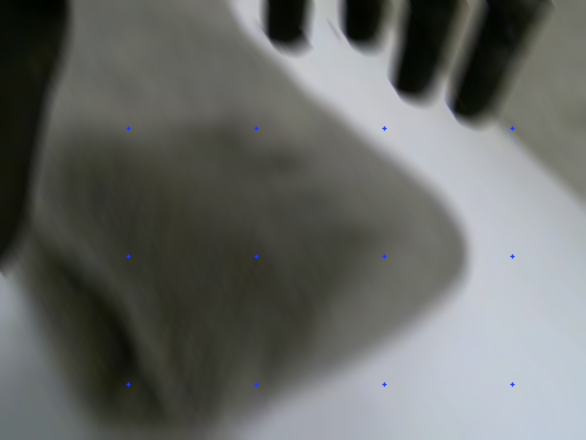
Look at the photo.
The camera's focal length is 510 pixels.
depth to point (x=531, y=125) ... 64.6 cm
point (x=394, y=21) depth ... 70.3 cm
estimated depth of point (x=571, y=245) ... 53.6 cm
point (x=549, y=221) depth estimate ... 54.7 cm
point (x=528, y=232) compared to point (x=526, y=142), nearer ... point (x=528, y=232)
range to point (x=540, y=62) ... 62.5 cm
